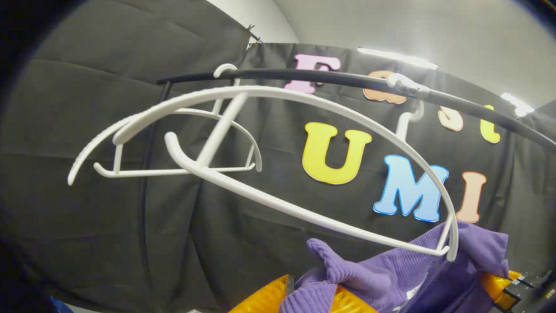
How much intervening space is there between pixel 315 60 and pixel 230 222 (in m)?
1.151

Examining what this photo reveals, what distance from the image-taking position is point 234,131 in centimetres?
102.6

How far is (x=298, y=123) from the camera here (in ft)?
3.417

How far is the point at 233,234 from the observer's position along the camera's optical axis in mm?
934

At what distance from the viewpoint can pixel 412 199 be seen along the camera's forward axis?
76.1cm

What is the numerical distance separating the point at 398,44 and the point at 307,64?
7.600ft

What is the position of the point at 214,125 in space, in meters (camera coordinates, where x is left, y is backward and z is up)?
(0.342, -1.051, 0.190)

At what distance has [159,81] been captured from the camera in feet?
1.303

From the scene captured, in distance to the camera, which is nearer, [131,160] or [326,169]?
[131,160]

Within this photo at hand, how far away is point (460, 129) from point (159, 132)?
149.8 cm

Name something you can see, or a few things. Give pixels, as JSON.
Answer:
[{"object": "purple knit garment", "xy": [428, 283]}, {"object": "black rail", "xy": [491, 113]}, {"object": "white hanger", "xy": [294, 148]}]

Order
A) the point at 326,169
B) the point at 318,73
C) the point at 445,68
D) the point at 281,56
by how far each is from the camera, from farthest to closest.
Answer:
the point at 445,68 → the point at 281,56 → the point at 326,169 → the point at 318,73

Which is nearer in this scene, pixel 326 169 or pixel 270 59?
pixel 326 169

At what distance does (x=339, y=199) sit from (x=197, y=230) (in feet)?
2.495

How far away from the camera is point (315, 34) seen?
2630 millimetres

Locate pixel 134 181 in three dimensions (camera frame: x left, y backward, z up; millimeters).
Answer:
(658, -756, -114)

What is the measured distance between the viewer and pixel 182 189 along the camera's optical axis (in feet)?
3.062

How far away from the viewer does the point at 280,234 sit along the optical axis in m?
0.883
